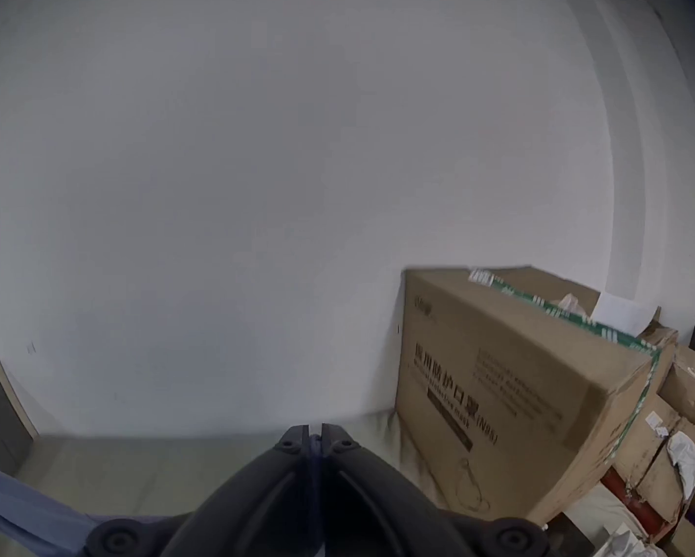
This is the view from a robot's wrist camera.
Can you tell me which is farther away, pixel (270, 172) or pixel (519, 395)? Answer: Pixel (270, 172).
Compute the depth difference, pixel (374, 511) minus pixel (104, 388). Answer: -53.7 centimetres.
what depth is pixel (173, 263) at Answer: 59.9 centimetres.
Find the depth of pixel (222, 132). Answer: 56.3 centimetres.
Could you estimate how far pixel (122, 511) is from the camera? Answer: 36.7 centimetres.
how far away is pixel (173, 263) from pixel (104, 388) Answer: 49.8 centimetres.
